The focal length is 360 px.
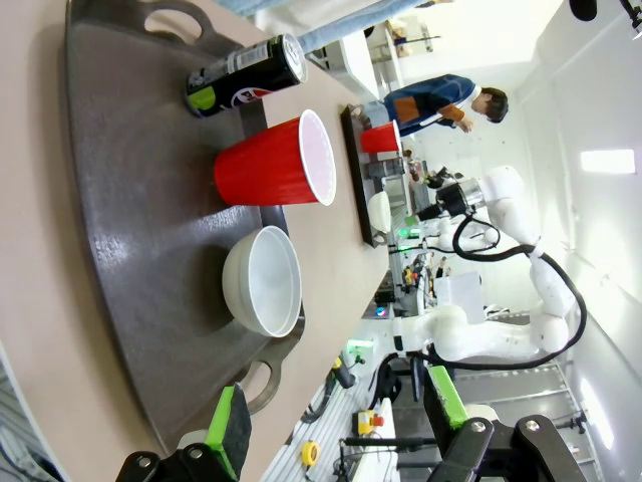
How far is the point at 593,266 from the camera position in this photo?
281.7 cm

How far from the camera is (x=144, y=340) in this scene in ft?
0.823

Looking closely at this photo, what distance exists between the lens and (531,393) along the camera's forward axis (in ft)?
11.036

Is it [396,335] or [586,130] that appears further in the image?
[586,130]

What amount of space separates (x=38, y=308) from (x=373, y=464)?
4.146 ft

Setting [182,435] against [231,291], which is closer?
[182,435]

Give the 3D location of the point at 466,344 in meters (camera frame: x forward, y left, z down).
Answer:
(1.016, -0.442, 0.297)

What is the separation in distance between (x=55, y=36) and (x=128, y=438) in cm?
29.9

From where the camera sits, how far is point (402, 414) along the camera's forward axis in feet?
9.687

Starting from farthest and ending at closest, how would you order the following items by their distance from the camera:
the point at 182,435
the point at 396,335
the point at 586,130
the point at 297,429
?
the point at 586,130
the point at 396,335
the point at 297,429
the point at 182,435

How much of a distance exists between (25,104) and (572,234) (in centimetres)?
424.3

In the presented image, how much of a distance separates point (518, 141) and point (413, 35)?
2040 mm

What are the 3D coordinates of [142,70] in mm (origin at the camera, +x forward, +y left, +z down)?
(268, 156, -154)

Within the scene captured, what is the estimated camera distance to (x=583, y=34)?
2134 mm

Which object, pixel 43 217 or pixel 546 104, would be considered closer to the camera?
pixel 43 217

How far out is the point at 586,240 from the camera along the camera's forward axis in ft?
9.684

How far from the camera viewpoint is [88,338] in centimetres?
20.4

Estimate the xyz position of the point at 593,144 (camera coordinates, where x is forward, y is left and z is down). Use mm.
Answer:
(2522, -2441, -917)

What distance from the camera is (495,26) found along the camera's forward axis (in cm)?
328.4

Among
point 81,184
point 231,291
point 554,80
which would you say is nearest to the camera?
point 81,184

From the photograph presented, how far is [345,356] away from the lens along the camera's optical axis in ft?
3.686

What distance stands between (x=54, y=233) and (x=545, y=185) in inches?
189.33

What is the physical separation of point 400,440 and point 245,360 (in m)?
0.599
